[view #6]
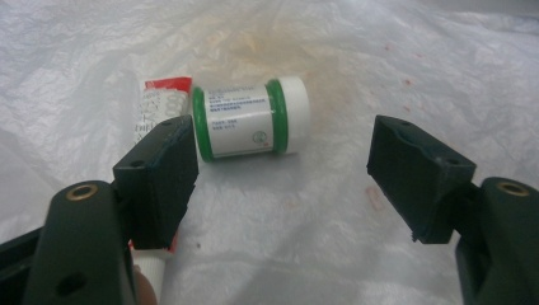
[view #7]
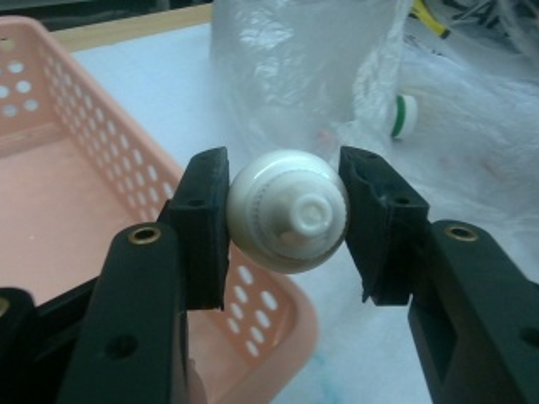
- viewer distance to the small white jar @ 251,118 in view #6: 0.130 meters
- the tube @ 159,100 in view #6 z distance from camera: 0.162 meters
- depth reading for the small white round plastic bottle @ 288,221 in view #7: 0.081 meters
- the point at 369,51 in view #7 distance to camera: 0.224 meters
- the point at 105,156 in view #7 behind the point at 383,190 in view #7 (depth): 0.157 meters
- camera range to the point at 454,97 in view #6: 0.193 meters
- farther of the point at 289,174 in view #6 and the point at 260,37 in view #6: the point at 260,37 in view #6
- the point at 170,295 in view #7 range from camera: 0.055 meters
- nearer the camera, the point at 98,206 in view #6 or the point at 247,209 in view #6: the point at 98,206 in view #6
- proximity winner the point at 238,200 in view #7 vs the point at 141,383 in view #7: the point at 141,383 in view #7
